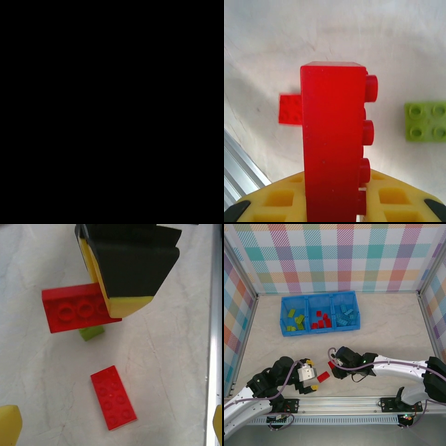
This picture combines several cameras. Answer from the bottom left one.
What's the flat red lego at (113, 397)'s width, in millimetres? Just the number.
=> 31
Can you estimate how long the flat red lego at (113, 397) is, in millimetres? Just the number.
=> 63
